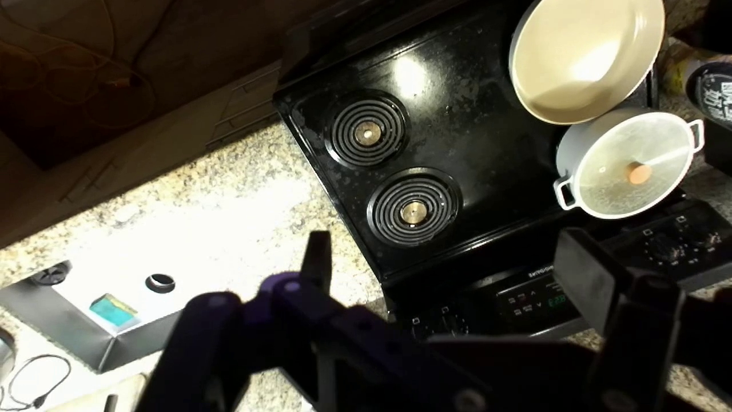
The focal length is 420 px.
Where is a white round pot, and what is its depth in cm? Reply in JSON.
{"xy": [607, 177], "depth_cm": 92.8}
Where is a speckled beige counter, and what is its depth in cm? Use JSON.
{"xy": [269, 154], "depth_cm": 93.1}
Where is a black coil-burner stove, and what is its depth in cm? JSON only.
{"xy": [469, 114], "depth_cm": 87.3}
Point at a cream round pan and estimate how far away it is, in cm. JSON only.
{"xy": [572, 68], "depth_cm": 85.2}
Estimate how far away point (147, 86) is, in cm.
159.2
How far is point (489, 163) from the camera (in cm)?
94.2
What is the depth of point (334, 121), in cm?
84.6
